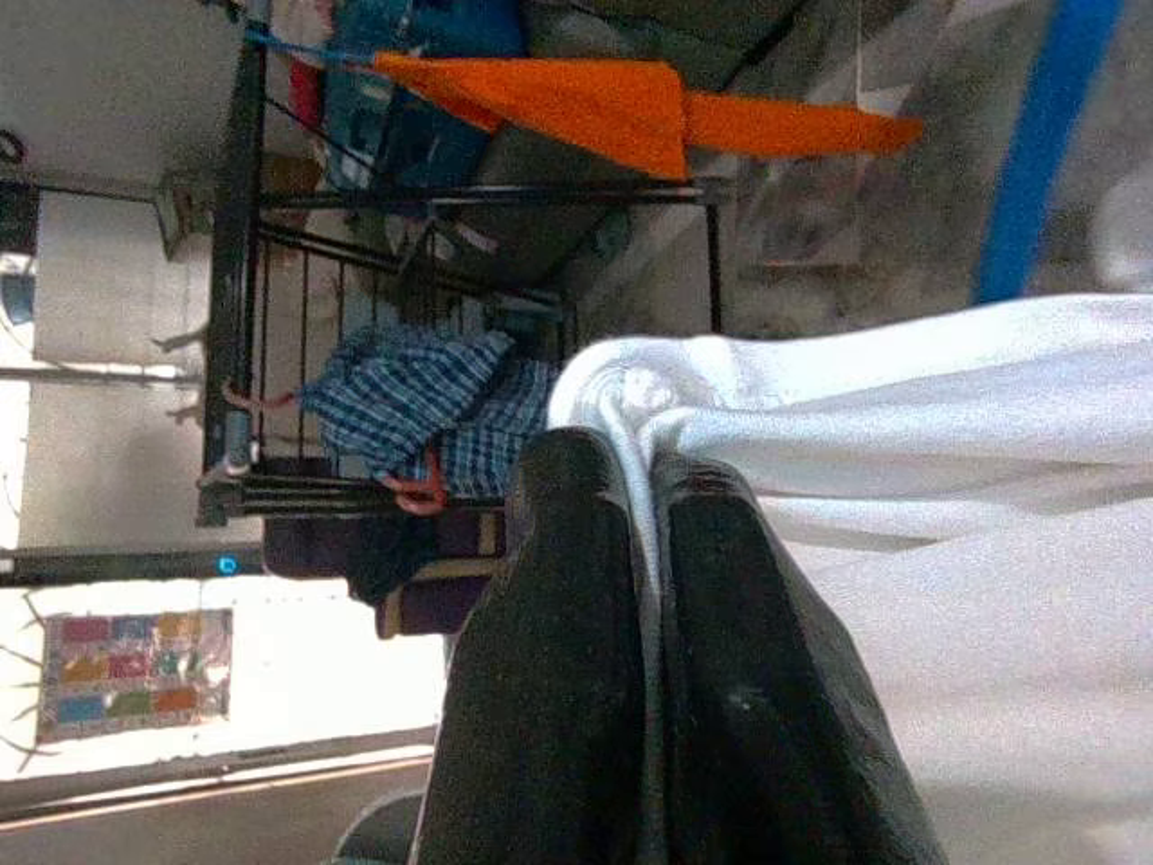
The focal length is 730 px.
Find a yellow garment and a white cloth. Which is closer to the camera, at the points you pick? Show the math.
Yellow garment: pixel (631, 112), depth ≈ 68.9 cm
White cloth: pixel (979, 431), depth ≈ 10.7 cm
Depths: 10.7 < 68.9
Closer to the camera: white cloth
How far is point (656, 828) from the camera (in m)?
0.06
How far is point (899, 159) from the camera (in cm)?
90.8
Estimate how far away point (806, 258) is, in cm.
105.8
